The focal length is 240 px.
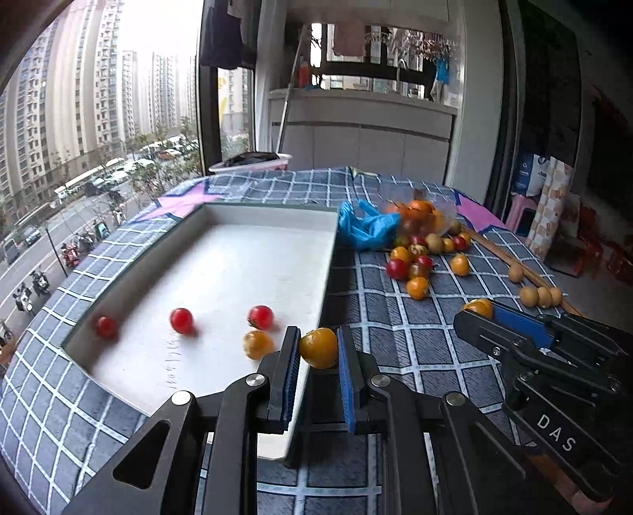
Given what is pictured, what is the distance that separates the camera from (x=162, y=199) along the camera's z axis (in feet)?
1.51

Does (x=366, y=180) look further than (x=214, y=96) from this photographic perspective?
No

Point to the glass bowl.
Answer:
[419, 216]

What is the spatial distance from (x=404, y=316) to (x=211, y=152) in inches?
48.59

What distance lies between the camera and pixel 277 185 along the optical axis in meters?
0.49

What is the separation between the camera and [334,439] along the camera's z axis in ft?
0.40

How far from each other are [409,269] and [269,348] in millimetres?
163

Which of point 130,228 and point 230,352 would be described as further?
point 130,228

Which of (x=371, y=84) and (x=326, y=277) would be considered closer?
(x=326, y=277)

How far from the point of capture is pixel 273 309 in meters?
0.21

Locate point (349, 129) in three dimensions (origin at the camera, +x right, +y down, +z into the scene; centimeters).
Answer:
(18.2, -86.0, 130.3)

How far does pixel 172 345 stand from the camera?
168 millimetres

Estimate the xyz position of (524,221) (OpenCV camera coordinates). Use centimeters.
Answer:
(141.3, -34.4, 121.9)

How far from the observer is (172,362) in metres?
0.16

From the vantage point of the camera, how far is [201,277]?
0.24 metres

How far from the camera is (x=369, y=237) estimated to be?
271 millimetres

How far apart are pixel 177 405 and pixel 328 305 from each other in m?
0.17

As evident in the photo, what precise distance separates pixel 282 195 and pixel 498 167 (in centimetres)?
147.7
